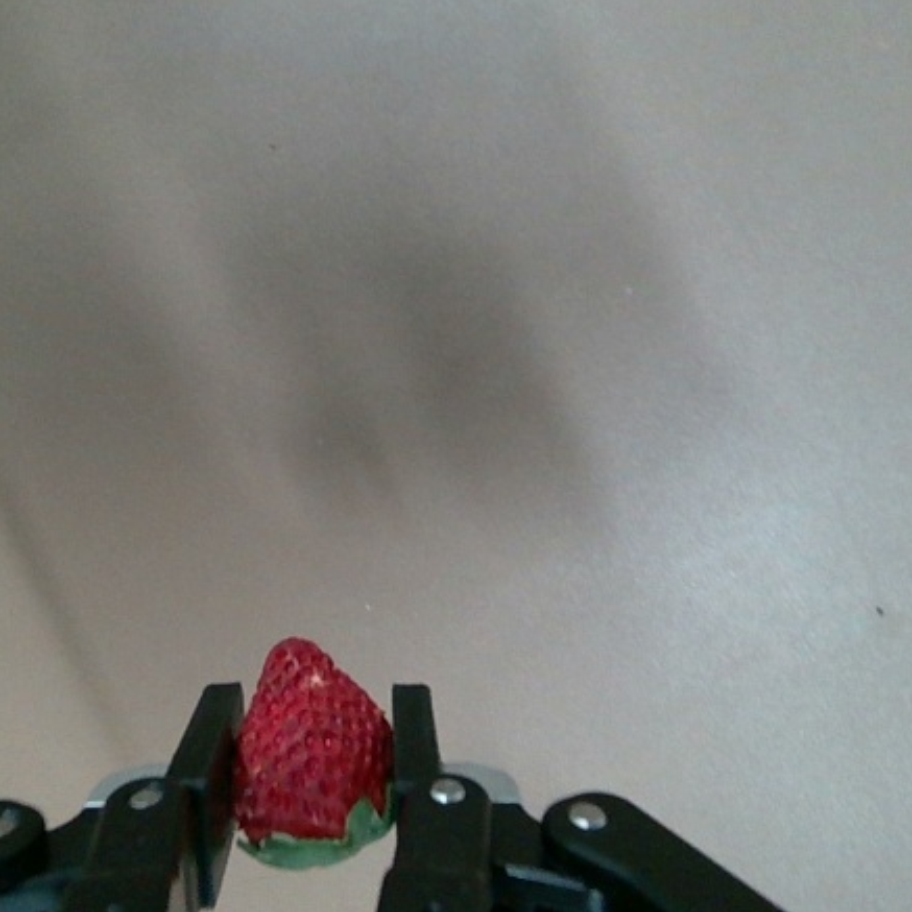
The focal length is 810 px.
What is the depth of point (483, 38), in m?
0.227
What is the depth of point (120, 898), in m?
0.088
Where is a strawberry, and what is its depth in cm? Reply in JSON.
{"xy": [309, 758], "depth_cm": 13.0}
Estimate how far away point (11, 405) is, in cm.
28.0
